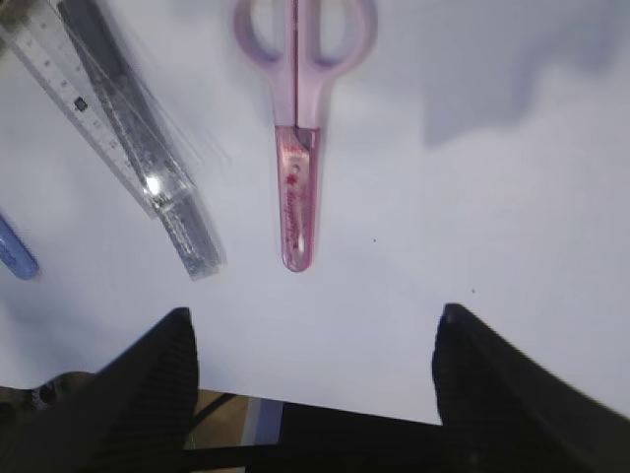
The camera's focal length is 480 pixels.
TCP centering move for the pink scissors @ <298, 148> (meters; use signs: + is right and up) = -0.004, 0.017
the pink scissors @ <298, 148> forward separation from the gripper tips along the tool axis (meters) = 0.095
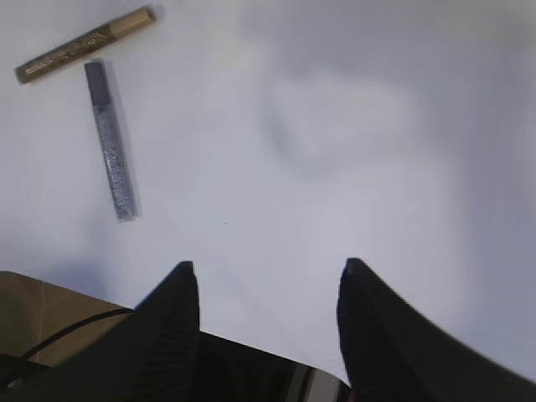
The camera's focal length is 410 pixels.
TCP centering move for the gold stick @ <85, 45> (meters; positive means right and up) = -0.137, 0.039
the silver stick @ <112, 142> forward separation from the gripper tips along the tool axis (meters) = 0.225
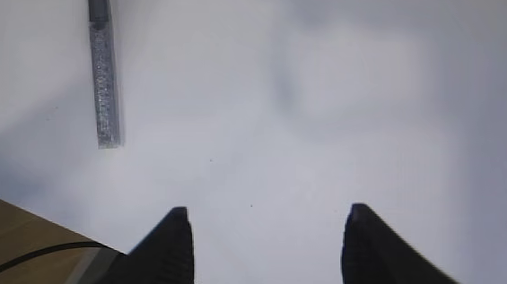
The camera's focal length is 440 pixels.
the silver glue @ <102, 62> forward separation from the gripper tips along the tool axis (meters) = 0.233
